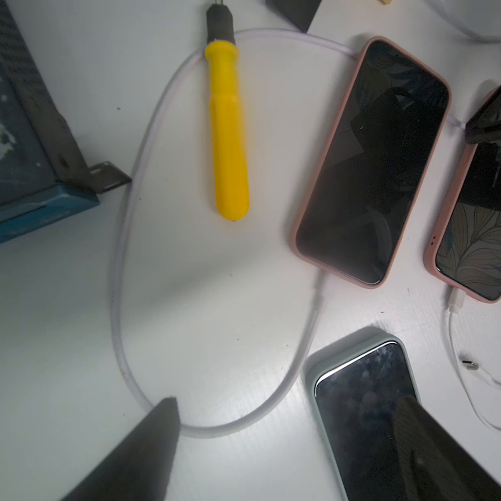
How far must I translate sideways so my jaws align with the yellow-handled screwdriver?
Left: 3.2 centimetres.
Follow the gripper's pointing line: does it get within 4 centimetres of the pink rubbery case seen at column 371, row 160? (yes/no)
No.
Is the pale grey case seen at column 363, row 416 found on the right side of the jaws from the camera's view? (yes/no)
Yes.
The pale grey case seen at column 363, row 416: still ahead of the fingertips after they advance 3 centimetres in the direction they face? (yes/no)
Yes.
Report the yellow-handled screwdriver's offset above or below the gripper's aim line in the tool frame.
Up: 7.2 centimetres.
Forward gap along the gripper's pointing direction between gripper tips and the yellow-handled screwdriver?
~10.8 centimetres.
